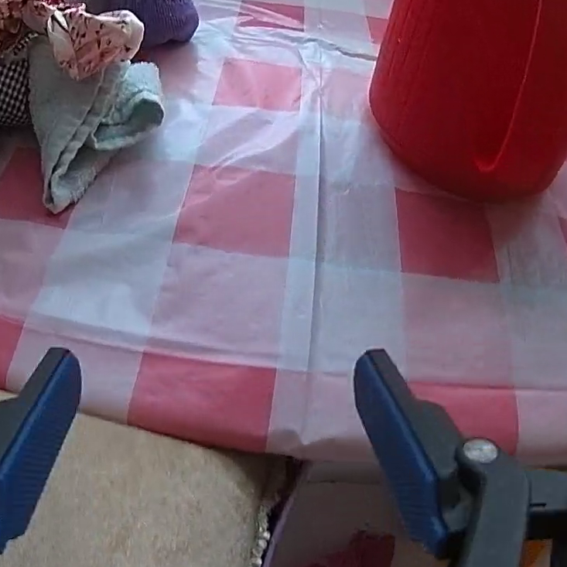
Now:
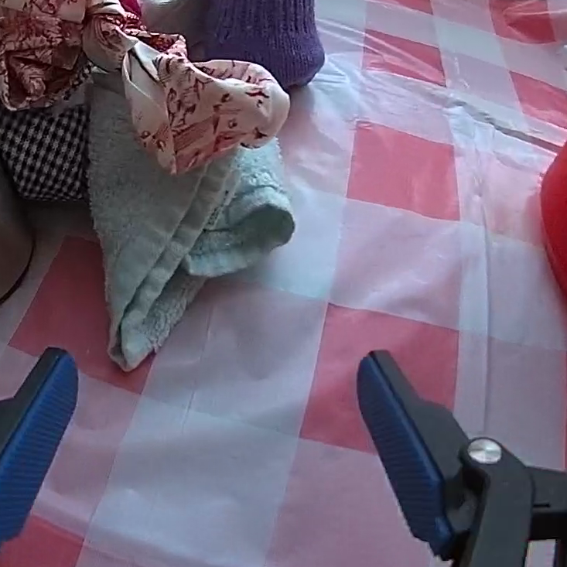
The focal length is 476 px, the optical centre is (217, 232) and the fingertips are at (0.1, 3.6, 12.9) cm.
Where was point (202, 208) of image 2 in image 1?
[100, 105]
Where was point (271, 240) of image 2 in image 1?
[149, 125]
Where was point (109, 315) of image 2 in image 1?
[43, 179]
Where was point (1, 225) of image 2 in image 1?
out of view
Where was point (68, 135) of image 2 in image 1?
[16, 75]
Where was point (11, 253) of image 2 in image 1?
out of view
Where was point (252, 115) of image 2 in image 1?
[119, 34]
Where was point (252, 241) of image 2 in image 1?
[138, 128]
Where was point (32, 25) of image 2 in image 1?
out of view
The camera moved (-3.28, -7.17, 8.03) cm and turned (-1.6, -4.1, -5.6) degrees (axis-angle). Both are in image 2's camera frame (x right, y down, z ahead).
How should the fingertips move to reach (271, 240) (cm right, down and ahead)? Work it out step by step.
Match in image 1: (149, 125)
Lens distortion: small
Without the rotation = (149, 125) rotated by (1.6, 4.1, 5.6) degrees = (194, 107)
Shift in y = 107 - 240 = -133 px
Pixels from centre = 107 - 232 = -125 px
Depth = (focal length * move down - pixels from centre * move ahead) / shift = (476 * (-7.17) - (-125) * 8.03) / (-133) = (-3412.92 - (-1003.75)) / (-133) = -2409.17 / (-133) = 18.1 cm
Right of the camera = (x - centre x) * depth / focal length = (271 - 217) * 18.1 / 476 = 2.1 cm
Down from the camera = (y - centre y) * depth / focal length = (240 - 232) * 18.1 / 476 = 0.3 cm
From the fingertips = (right, down, depth) - fingertips = (2.1, 0.3, 18.1) - (0.1, 3.6, 12.9) = (2.0, -3.3, 5.2) cm
Between the fingers? no
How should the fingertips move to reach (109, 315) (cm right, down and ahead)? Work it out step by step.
Match in image 1: (43, 179)
Lens distortion: small
Without the rotation = (43, 179) rotated by (1.6, 4.1, 5.6) degrees = (87, 152)
Shift in y = 152 - 315 = -163 px
Pixels from centre = 152 - 232 = -80 px
Depth = (focal length * move down - pixels from centre * move ahead) / shift = (476 * (-7.17) - (-80) * 8.03) / (-163) = (-3412.92 - (-642.4)) / (-163) = -2770.52 / (-163) = 17.0 cm
Right of the camera ≈ -4.0 cm
Down from the camera ≈ 3.1 cm
From the fingertips = (right, down, depth) - fingertips = (-4.0, 3.1, 17.0) - (0.1, 3.6, 12.9) = (-4.1, -0.5, 4.1) cm
Between the fingers? no
